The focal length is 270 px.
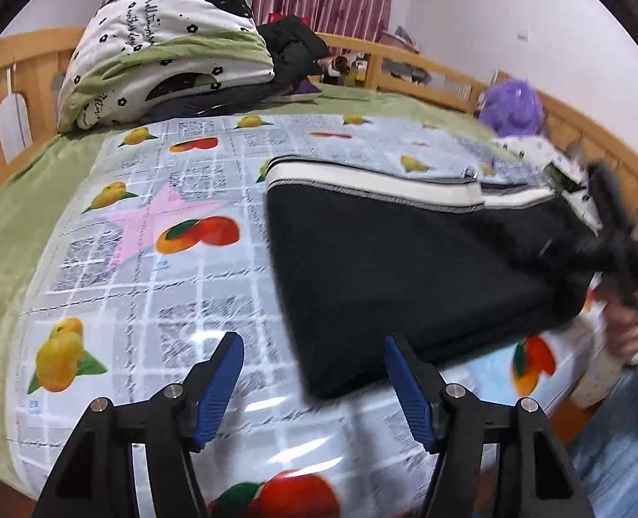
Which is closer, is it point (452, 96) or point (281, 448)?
point (281, 448)

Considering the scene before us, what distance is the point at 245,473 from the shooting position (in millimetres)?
111

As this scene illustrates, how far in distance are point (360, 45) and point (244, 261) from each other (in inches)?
45.30

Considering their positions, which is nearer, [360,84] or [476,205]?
[476,205]

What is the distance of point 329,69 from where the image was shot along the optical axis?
1.644 metres

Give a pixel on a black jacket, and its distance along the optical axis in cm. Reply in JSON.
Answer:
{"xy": [292, 50], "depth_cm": 64.8}

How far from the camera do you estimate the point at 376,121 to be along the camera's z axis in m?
0.616

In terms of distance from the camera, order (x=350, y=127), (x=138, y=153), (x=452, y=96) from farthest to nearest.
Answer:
(x=452, y=96)
(x=350, y=127)
(x=138, y=153)

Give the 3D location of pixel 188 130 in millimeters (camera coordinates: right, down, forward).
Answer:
(-265, -266, 467)

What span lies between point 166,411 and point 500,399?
21.9cm

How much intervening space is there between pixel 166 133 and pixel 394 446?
604mm

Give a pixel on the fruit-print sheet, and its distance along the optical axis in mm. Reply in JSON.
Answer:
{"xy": [151, 279], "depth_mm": 196}

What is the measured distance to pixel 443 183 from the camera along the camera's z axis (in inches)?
12.39

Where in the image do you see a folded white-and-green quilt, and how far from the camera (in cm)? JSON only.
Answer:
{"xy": [164, 63], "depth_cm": 43.1}

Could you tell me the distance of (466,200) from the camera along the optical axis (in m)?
0.308

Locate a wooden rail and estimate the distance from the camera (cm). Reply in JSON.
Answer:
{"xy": [429, 67], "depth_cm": 100.5}

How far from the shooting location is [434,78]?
1.689m

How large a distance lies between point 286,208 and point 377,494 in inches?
9.15

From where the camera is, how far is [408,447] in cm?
13.3

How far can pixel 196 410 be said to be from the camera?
0.212ft

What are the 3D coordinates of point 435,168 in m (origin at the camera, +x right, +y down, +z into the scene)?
(0.224, -0.175, 0.471)

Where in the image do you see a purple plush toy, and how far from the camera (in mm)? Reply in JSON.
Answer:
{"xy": [513, 107], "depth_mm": 962}
